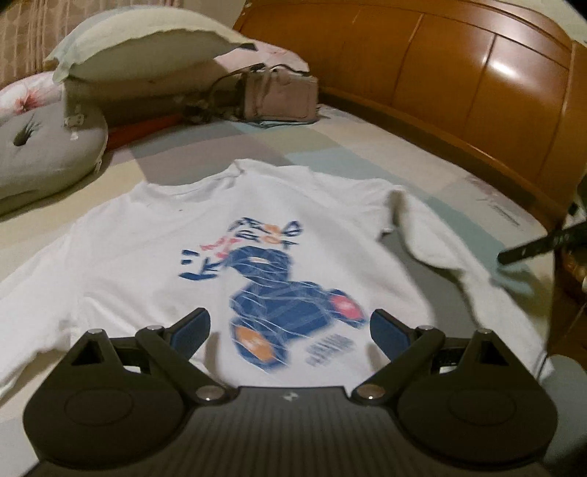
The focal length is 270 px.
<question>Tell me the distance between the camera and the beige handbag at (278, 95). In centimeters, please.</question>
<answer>62.0</answer>
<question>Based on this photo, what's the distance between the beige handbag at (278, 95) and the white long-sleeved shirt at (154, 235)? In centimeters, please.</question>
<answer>52.2</answer>
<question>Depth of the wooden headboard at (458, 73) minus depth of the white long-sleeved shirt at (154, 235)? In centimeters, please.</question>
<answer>29.1</answer>
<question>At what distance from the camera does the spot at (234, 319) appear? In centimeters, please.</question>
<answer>16.9</answer>
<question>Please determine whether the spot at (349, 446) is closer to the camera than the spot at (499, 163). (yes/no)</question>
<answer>yes</answer>
